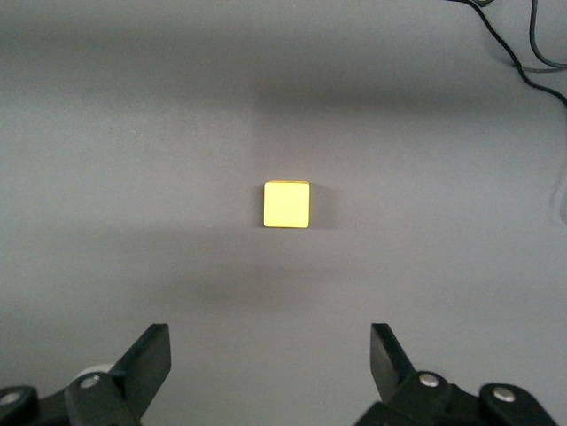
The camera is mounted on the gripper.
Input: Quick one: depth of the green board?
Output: Not in the image.
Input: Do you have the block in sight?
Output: Yes.
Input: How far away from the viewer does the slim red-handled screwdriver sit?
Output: Not visible.
